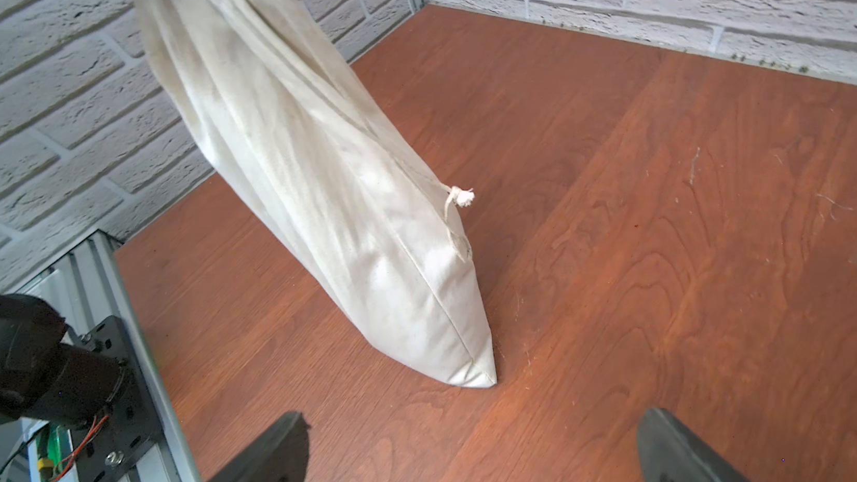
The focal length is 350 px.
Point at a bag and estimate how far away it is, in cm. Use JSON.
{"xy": [291, 130], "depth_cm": 16.3}
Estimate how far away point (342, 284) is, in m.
0.201
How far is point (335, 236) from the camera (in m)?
0.187
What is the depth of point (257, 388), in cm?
34.8
